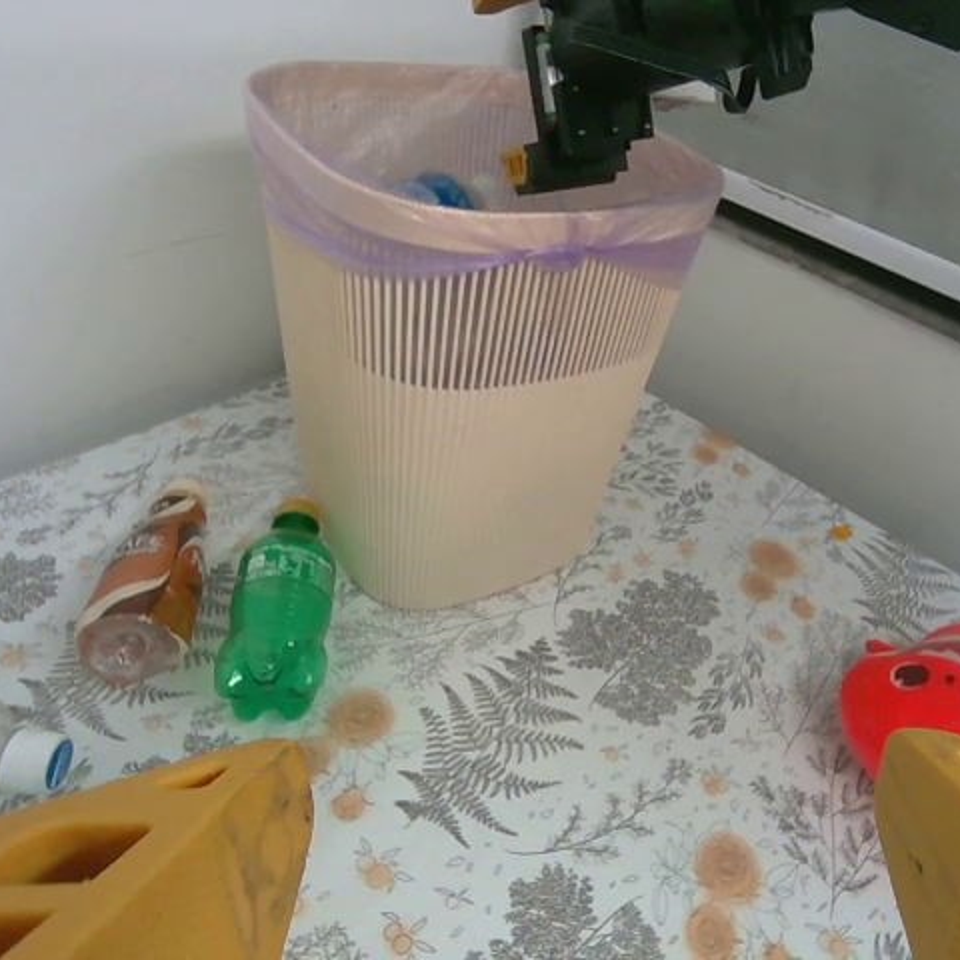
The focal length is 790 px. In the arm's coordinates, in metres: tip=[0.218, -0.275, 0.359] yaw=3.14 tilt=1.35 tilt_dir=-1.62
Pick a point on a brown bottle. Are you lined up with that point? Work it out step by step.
Brown bottle: at (135, 631)
Where the gripper would land, going straight down: below the picture
Offset right in the picture: about -0.206 m
Offset up in the picture: about 0.242 m
Picture right, in the arm's axes = (cos(yaw), sin(yaw)) = (cos(3.14), sin(3.14)) = (-1.000, 0.002)
Picture up, in the arm's axes = (-sin(yaw), cos(yaw)) = (-0.002, -1.000)
Move = offset right * picture right + offset up * picture up = -0.206 * (-1.000, 0.002) + 0.242 * (-0.002, -1.000) = (0.206, -0.242) m
New position = tip + move = (0.218, -0.275) + (0.206, -0.242) = (0.424, -0.517) m
Distance to move = sqrt(0.206^2 + (-0.242)^2) = 0.318 m
Lined up (within 0.02 m)? 0.318 >= 0.02, so no
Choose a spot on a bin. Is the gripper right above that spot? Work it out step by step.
Bin: at (473, 349)
Where the gripper would land, going straight down: below the picture
Offset right in the picture: about -0.036 m
Offset up in the picture: about 0.307 m
Picture right, in the arm's axes = (cos(yaw), sin(yaw)) = (cos(3.14), sin(3.14)) = (-1.000, 0.002)
Picture up, in the arm's axes = (-sin(yaw), cos(yaw)) = (-0.002, -1.000)
Move = offset right * picture right + offset up * picture up = -0.036 * (-1.000, 0.002) + 0.307 * (-0.002, -1.000) = (0.035, -0.307) m
New position = tip + move = (0.218, -0.275) + (0.035, -0.307) = (0.253, -0.582) m
Distance to move = sqrt(0.035^2 + (-0.307)^2) = 0.309 m
Lined up (within 0.02 m)? 0.309 >= 0.02, so no
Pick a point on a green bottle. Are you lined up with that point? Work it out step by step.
Green bottle: at (273, 661)
Where the gripper would land, going straight down: below the picture
Offset right in the picture: about -0.127 m
Offset up in the picture: about 0.232 m
Picture right, in the arm's axes = (cos(yaw), sin(yaw)) = (cos(3.14), sin(3.14)) = (-1.000, 0.002)
Picture up, in the arm's axes = (-sin(yaw), cos(yaw)) = (-0.002, -1.000)
Move = offset right * picture right + offset up * picture up = -0.127 * (-1.000, 0.002) + 0.232 * (-0.002, -1.000) = (0.127, -0.232) m
New position = tip + move = (0.218, -0.275) + (0.127, -0.232) = (0.345, -0.507) m
Distance to move = sqrt(0.127^2 + (-0.232)^2) = 0.264 m
Lined up (within 0.02 m)? 0.264 >= 0.02, so no
